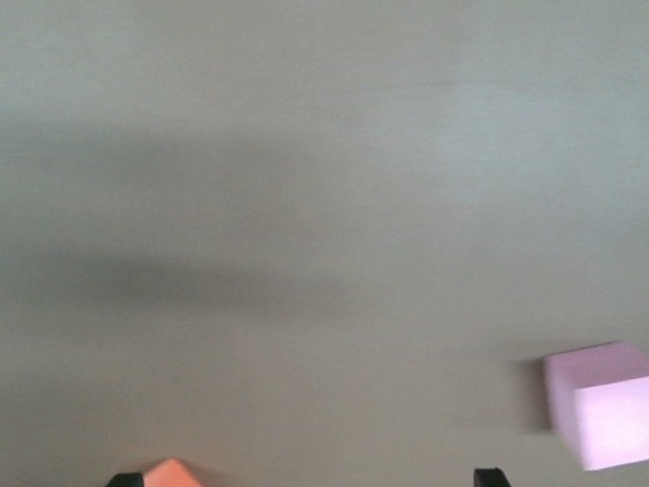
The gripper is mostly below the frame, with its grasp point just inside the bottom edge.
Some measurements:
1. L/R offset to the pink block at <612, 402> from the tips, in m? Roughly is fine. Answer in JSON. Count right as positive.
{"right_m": 0.19}
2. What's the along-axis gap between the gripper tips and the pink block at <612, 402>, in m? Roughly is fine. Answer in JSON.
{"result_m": 0.20}
